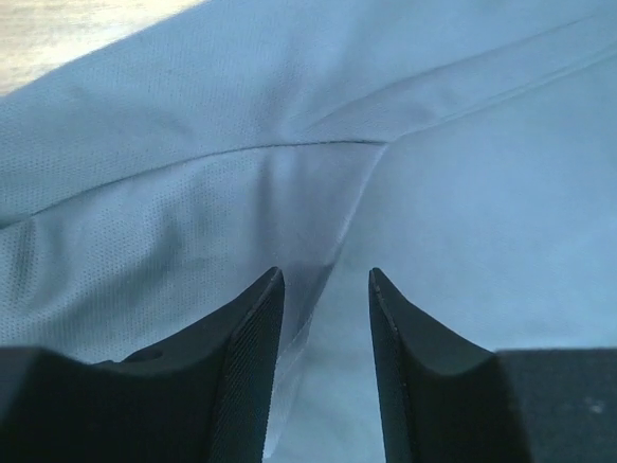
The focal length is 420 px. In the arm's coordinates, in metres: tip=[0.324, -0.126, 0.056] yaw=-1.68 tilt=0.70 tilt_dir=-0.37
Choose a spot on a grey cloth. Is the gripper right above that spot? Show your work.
Grey cloth: pixel (467, 124)
Going straight down, the gripper lands at: (310, 252)
Error right in the picture ≈ 0.073 m
Error up in the picture ≈ 0.054 m
Picture right, in the arm's axes = (cos(yaw), sin(yaw)) = (cos(-1.68), sin(-1.68)) = (-0.109, -0.994)
Picture up, in the arm's axes = (-sin(yaw), cos(yaw)) = (0.994, -0.109)
Move = error right × picture right + error up × picture up = 0.073 × (-0.109, -0.994) + 0.054 × (0.994, -0.109) = (0.046, -0.078) m
Goal = tip + move = (0.324, -0.126) + (0.046, -0.078) = (0.370, -0.204) m
Length of the move = √(0.046² + (-0.078)²) = 0.091 m
Lined up (within 0.02 m)? 0.091 ≥ 0.02, so no
